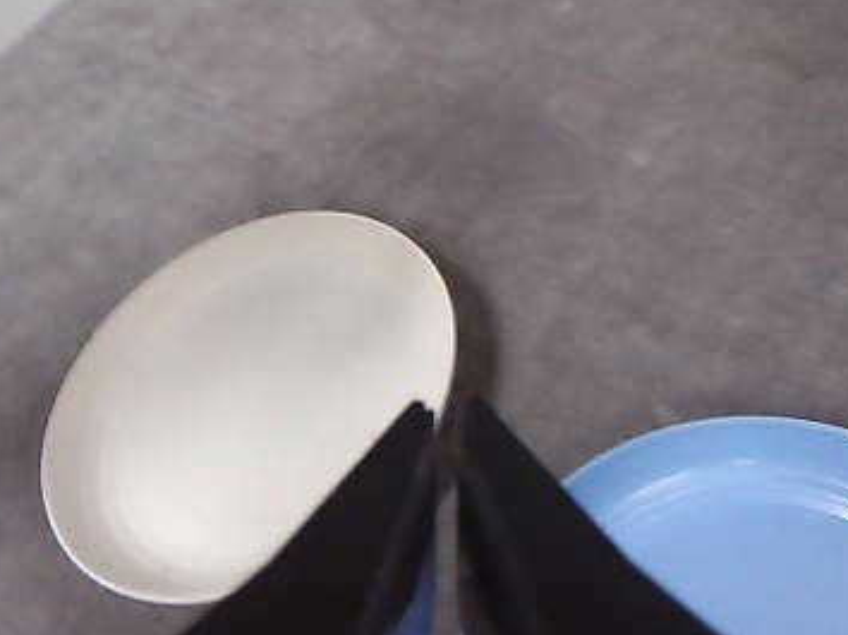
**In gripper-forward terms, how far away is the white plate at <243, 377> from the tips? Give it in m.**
approx. 0.347 metres

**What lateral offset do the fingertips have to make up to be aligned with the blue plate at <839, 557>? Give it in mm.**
right: 137 millimetres

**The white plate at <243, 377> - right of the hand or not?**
no

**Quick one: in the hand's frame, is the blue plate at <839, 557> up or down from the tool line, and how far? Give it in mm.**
down: 185 millimetres

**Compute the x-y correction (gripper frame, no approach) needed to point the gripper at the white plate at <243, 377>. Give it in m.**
left: 0.095 metres, down: 0.207 metres

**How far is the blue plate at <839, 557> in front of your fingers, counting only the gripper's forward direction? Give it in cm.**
approx. 19.6 centimetres

